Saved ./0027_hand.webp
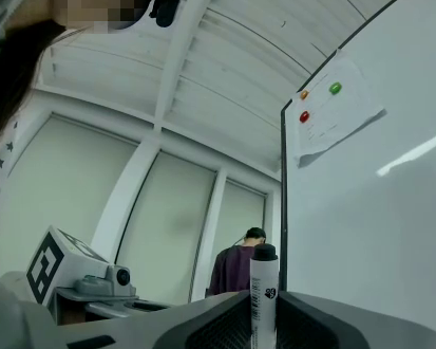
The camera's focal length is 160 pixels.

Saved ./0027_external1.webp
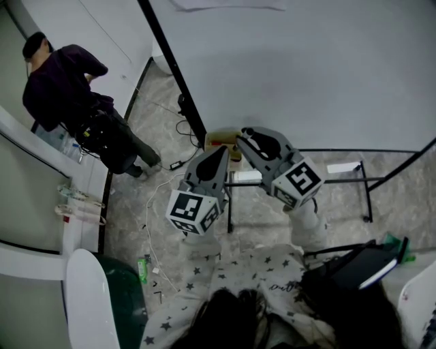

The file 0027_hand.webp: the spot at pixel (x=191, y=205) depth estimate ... 1.98 m
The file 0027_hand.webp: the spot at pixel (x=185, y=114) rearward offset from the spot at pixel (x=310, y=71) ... 0.81 m
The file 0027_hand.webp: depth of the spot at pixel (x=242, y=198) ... 2.29 m
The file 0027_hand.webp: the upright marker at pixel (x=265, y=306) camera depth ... 0.07 m
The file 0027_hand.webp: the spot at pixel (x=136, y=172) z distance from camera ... 1.85 m
